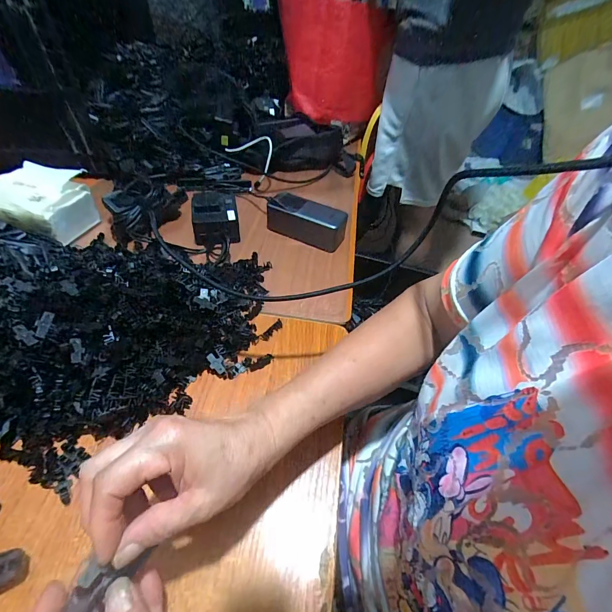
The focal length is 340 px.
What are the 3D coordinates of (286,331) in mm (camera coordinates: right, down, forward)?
(-26, 34, 445)

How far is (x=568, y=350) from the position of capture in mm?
193

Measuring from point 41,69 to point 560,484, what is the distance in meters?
0.82

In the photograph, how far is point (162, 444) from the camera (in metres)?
0.22

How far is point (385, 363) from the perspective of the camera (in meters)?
0.32

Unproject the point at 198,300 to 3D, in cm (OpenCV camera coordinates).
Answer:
(-13.1, -0.7, 40.7)

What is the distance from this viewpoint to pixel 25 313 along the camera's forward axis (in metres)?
0.33

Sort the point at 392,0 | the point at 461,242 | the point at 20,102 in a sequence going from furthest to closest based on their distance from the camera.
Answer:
the point at 461,242, the point at 392,0, the point at 20,102

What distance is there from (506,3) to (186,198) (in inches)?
31.03

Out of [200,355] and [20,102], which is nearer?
[200,355]

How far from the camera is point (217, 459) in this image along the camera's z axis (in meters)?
0.23

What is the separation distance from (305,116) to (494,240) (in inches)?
27.51

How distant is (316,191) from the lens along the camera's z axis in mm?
710

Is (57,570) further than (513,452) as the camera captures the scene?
Yes

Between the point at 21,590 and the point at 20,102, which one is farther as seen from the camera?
the point at 20,102

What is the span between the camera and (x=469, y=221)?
1.72 meters

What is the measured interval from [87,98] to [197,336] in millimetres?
529

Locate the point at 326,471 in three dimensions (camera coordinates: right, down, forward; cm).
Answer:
(2.0, 16.5, 33.6)

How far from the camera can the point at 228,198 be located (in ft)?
1.83

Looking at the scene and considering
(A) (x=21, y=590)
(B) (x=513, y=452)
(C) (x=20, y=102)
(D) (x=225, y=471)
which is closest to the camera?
(B) (x=513, y=452)

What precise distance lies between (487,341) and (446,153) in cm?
76.6

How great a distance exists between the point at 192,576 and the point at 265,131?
74.5 cm

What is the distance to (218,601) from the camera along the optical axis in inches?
10.61
